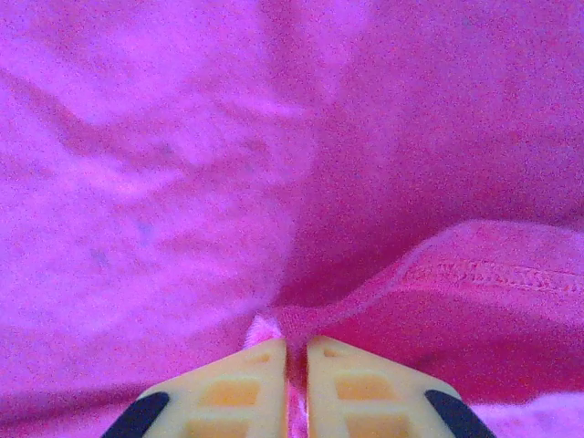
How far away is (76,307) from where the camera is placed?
0.136m

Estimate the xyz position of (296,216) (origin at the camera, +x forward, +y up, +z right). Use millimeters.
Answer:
(127, 1, 1)

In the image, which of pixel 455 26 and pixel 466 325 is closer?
pixel 455 26

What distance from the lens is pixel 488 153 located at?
0.122m

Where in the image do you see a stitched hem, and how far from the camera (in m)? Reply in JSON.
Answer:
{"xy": [493, 275], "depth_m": 0.126}

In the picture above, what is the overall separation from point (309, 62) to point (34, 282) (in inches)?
5.06

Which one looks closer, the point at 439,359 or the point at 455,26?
the point at 455,26

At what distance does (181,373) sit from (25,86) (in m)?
0.118

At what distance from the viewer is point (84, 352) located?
0.143m

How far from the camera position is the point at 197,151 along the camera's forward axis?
12.1 centimetres

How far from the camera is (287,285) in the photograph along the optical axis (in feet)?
0.440

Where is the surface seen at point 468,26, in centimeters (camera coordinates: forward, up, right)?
(11.1, 6.0, 5.5)

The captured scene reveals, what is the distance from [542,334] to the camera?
0.133m

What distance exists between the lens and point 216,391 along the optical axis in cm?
7.1

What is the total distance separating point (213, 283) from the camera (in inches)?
5.28

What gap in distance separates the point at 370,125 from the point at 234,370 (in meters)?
0.086

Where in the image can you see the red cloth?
(301,319)

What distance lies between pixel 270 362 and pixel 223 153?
72 millimetres
